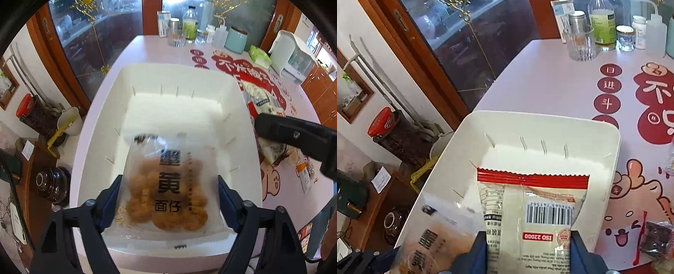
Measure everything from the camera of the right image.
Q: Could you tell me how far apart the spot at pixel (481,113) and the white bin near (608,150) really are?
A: 0.202 m
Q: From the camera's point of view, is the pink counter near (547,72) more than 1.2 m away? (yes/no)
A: no
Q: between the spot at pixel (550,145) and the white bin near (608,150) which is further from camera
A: the spot at pixel (550,145)
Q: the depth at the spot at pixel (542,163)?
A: 0.327 m
